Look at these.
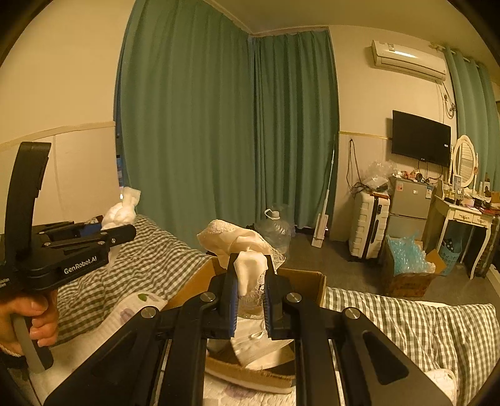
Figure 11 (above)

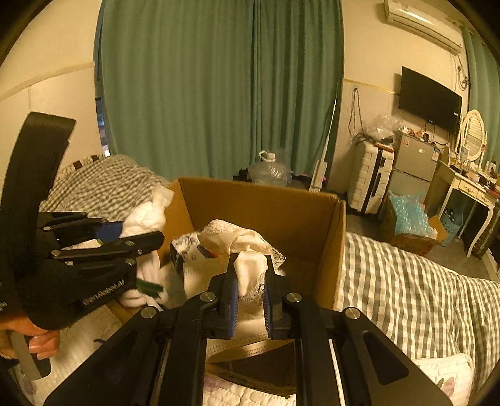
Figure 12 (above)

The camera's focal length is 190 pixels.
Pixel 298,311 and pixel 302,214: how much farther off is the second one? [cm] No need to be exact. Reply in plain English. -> Relative to the camera, pixel 302,214 is deeper than pixel 298,311 by 15 cm.
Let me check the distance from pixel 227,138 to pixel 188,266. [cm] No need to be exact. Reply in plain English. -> The straight-line distance between pixel 227,138 and pixel 188,266 is 166 cm.
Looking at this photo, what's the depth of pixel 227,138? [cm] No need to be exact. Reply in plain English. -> Pixel 227,138 has a depth from the camera of 166 cm.
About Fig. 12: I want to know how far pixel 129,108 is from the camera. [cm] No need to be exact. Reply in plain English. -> Pixel 129,108 is at a depth of 77 cm.
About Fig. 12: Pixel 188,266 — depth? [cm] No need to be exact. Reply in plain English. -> Pixel 188,266 has a depth from the camera of 15 cm.
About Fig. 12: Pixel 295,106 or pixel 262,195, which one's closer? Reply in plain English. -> Comparing pixel 262,195 with pixel 295,106, the nearer to the camera is pixel 262,195.
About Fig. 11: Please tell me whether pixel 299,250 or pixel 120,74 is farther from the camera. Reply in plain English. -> Seen from the camera, of pixel 299,250 and pixel 120,74 the further one is pixel 299,250.
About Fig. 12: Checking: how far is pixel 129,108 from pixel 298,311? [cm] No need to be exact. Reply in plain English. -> The 3D distance between pixel 129,108 and pixel 298,311 comes to 112 cm.
